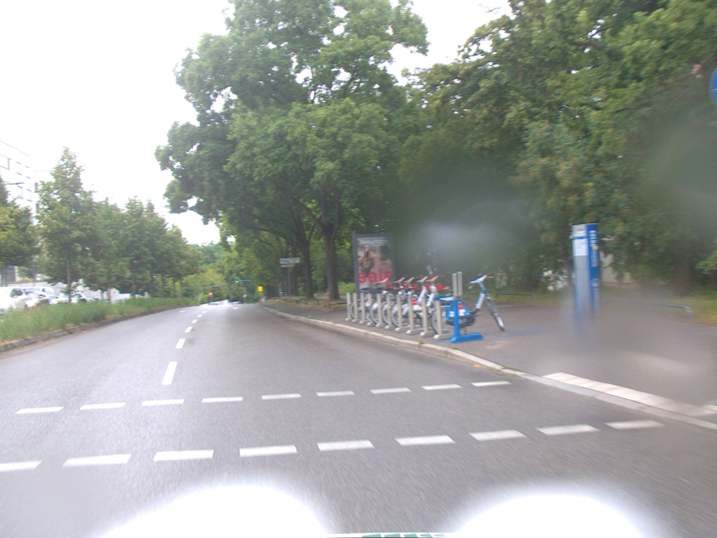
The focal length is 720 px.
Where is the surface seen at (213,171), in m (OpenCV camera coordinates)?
(-6.24, -4.03, 31.40)

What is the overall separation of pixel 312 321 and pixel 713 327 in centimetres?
1408

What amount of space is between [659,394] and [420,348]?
6.20 meters

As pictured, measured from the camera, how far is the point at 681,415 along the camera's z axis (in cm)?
698

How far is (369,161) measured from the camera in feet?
80.5

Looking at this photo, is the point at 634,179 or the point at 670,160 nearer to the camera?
the point at 634,179

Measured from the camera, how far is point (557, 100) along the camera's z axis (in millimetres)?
21102

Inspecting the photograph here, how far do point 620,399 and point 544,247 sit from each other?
49.2 feet

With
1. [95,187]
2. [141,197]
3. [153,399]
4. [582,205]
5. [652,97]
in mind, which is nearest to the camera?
[153,399]

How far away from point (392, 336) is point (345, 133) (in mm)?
10269

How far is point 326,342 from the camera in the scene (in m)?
16.2

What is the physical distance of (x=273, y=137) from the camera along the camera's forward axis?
2554cm

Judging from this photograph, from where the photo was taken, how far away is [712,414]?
269 inches

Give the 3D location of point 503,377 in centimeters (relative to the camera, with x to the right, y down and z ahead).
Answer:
(198, 142, 986)

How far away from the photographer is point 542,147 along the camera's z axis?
18.0m

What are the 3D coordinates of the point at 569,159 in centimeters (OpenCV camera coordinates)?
(503, -249, 1704)

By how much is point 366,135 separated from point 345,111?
125 inches

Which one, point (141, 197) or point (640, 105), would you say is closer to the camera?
point (640, 105)

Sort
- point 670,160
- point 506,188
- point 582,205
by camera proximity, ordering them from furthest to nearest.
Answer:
point 506,188 > point 670,160 > point 582,205

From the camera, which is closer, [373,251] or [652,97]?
[652,97]

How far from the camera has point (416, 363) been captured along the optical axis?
11.6 m

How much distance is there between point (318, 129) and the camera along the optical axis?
80.3 ft

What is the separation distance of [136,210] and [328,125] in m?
26.4
